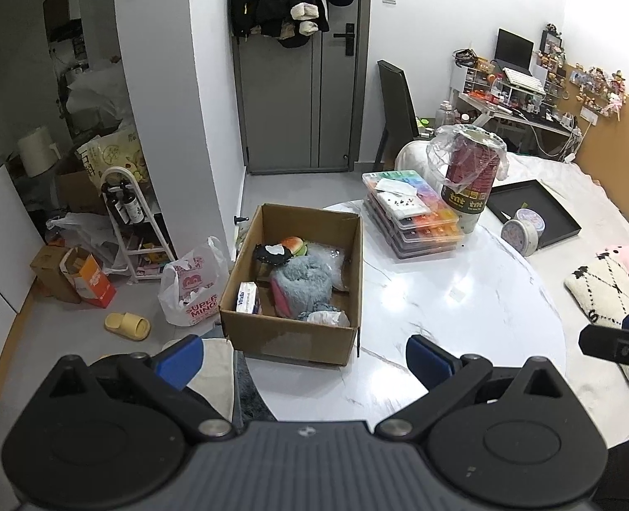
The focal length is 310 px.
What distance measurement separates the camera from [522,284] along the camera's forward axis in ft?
1.631

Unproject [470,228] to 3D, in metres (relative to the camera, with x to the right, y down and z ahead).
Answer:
(0.328, -0.058, 0.590)

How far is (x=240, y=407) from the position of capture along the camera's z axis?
0.967 m

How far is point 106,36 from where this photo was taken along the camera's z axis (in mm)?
1065

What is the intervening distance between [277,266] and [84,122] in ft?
7.145

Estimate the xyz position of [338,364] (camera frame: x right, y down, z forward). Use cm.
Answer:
(2.9, 13.3, 36.5)

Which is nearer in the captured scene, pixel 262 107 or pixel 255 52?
pixel 255 52

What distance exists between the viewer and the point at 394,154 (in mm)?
1859

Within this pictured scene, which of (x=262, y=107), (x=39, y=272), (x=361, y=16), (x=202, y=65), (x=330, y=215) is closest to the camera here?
(x=330, y=215)

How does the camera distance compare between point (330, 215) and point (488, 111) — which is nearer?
point (330, 215)

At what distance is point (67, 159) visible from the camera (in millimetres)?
1302

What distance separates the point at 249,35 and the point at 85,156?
1.152m

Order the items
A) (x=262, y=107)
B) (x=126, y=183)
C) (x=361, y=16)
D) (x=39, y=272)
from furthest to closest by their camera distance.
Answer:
(x=262, y=107), (x=361, y=16), (x=39, y=272), (x=126, y=183)

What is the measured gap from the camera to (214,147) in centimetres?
111.6

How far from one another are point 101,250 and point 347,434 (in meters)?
1.537

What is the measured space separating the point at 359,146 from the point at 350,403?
6.396ft

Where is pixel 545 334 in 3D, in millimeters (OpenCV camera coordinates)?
(402, 132, 413)

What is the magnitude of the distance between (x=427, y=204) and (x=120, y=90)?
3.618ft

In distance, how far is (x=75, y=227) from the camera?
114.7 cm

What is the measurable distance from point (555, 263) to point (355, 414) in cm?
103.2

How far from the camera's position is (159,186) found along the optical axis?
105.8 cm

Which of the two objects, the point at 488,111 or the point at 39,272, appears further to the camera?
the point at 488,111

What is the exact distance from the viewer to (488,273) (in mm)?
516
